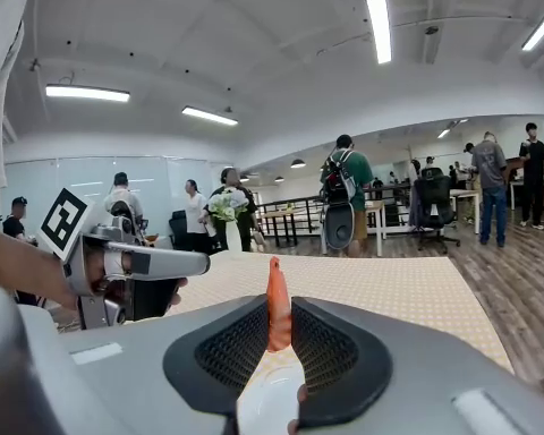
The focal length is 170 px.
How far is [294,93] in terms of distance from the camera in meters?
3.563

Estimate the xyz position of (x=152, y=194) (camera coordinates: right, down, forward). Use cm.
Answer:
(-240.9, -44.2, 306.0)

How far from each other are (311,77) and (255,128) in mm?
2019

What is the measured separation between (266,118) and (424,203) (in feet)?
13.287

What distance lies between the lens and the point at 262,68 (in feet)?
8.727

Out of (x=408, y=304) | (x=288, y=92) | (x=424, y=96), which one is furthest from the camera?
(x=288, y=92)

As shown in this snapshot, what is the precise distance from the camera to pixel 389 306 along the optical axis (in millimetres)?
345

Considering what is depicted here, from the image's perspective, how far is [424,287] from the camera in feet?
1.174

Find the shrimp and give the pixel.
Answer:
[277, 306]

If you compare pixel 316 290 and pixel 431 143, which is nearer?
pixel 316 290

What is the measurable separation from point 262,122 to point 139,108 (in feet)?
9.831

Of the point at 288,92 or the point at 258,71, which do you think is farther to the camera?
the point at 288,92

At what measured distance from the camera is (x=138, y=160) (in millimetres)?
2854

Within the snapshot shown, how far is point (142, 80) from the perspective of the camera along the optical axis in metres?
2.128

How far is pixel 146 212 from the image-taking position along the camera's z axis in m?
2.961

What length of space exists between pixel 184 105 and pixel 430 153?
692.9 cm

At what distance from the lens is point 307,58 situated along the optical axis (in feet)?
5.885

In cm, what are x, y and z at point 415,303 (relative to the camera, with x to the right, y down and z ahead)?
(34.9, 21.7, 32.0)
